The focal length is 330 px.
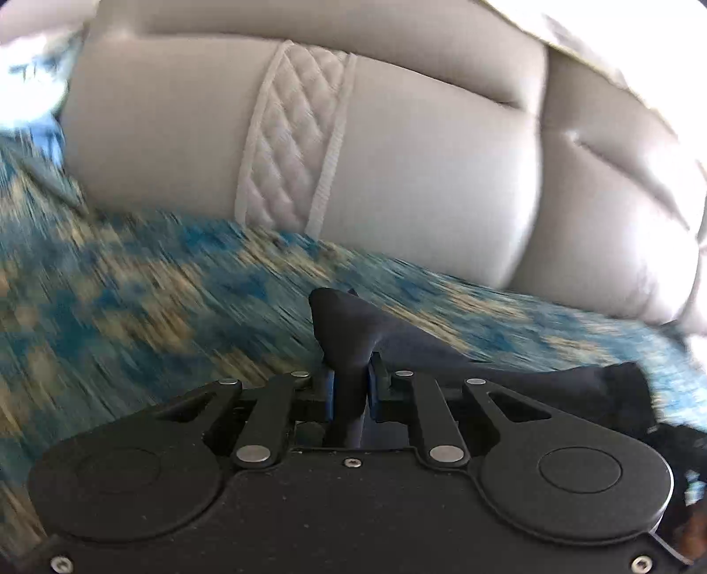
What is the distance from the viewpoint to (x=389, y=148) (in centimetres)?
32.9

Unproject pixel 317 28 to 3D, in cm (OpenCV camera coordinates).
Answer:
(-4.0, -29.2, 30.1)

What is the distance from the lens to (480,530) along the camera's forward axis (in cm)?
3.8

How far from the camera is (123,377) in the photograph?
6.54 inches

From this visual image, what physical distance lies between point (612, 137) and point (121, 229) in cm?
71.6

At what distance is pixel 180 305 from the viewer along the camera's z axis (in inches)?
9.22

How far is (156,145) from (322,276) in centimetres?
24.1

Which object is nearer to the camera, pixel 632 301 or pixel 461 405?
pixel 461 405

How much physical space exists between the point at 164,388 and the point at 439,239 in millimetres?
323

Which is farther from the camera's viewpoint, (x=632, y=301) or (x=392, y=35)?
(x=632, y=301)

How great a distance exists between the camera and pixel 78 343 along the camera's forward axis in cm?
17.0

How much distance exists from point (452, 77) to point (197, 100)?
0.999ft

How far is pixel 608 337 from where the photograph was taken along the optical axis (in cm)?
37.3

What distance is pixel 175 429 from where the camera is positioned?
0.062 m

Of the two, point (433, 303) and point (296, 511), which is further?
point (433, 303)

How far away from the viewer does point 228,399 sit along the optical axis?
81 millimetres

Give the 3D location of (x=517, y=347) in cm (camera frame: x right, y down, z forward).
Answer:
(16.4, 6.8, 29.2)
